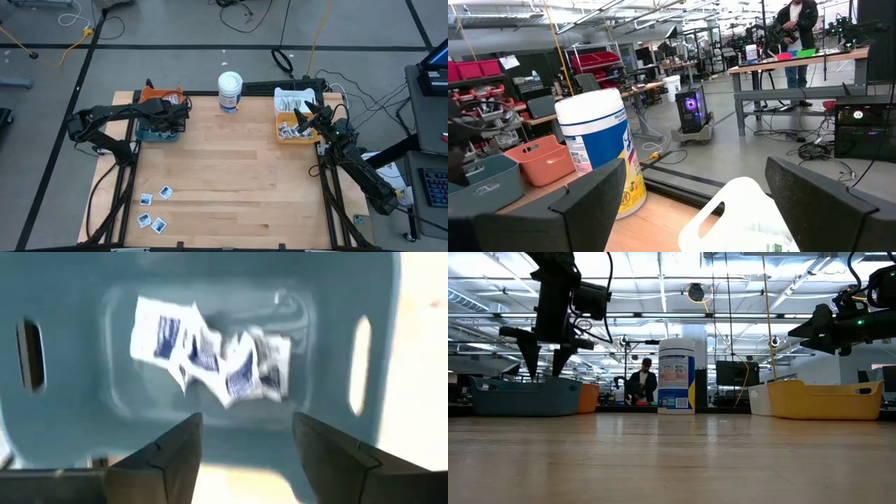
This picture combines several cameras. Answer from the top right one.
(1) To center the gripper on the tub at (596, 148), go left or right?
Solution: Easy: left.
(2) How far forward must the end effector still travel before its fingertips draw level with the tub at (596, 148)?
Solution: 20.6 cm from the fingertips.
